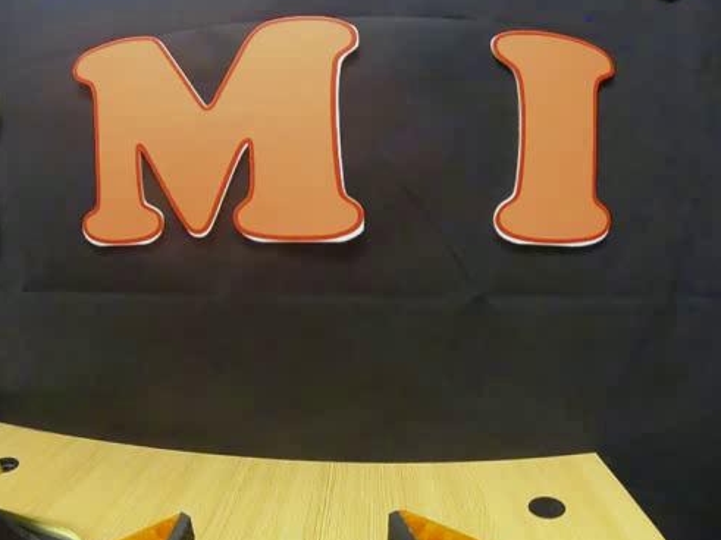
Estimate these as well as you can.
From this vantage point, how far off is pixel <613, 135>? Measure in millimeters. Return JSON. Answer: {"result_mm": 529}
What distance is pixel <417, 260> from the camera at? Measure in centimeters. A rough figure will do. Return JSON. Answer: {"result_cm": 57}
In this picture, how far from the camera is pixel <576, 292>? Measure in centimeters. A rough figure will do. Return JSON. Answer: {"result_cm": 58}
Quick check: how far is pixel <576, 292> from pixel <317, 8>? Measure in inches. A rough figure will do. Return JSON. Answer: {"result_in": 19}
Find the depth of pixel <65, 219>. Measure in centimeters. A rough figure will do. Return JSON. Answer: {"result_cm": 54}
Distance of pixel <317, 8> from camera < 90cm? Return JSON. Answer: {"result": true}
